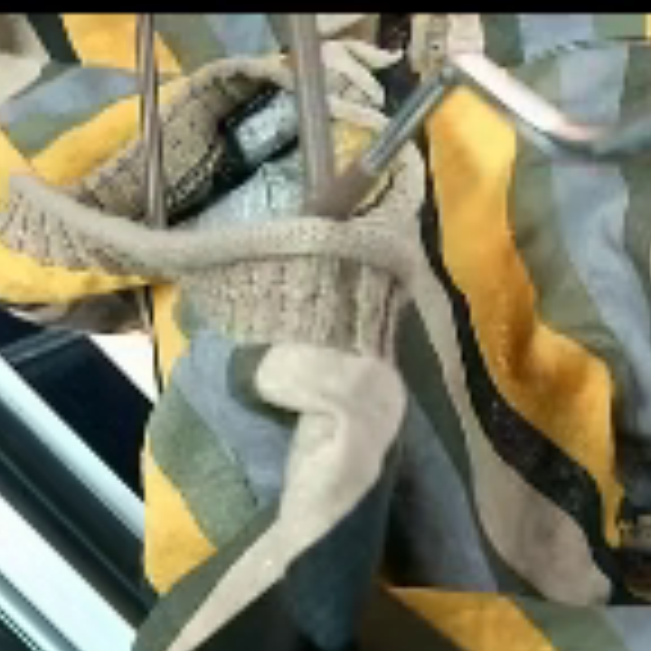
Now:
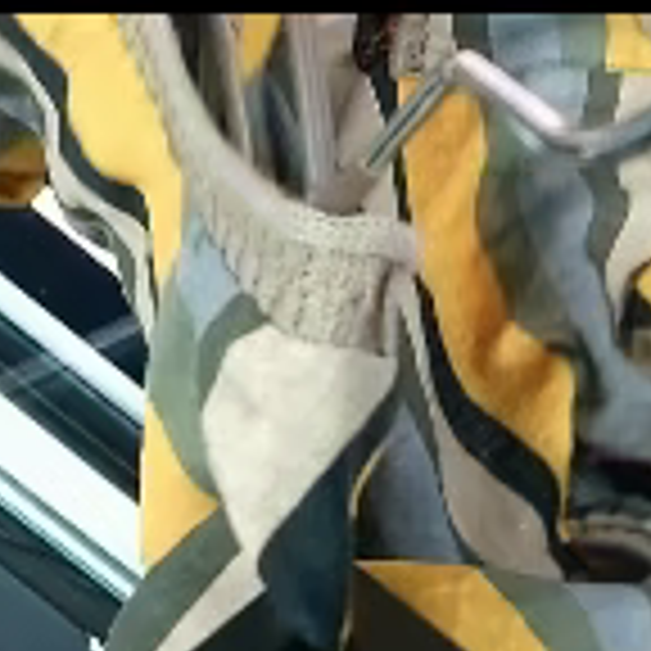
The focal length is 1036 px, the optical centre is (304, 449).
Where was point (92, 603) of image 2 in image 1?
out of view
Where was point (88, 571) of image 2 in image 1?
[0, 617]
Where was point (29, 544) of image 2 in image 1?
out of view
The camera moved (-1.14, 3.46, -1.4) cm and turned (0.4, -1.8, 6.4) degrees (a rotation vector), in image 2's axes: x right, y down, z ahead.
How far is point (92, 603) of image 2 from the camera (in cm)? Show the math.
Same point in image 1: out of view, so can't triangulate
Estimated depth ≈ 46.0 cm
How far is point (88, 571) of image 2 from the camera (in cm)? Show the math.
Same point in image 1: (0, 617)
Lens distortion: small
With the camera's turn undone = (0, 617) rotated by (-0.4, 1.8, -6.4) degrees = (55, 654)
Parallax in y = 654 - 571 = 83 px
Pixels from centre = 654 - 449 = 205 px
Depth = (focal length × move down - pixels from centre × move ahead) / parallax = (1036 × 3.46 - 205 × (-1.4)) / 83 = (3584.56 - (-287)) / 83 = 3871.56 / 83 = 46.6 cm
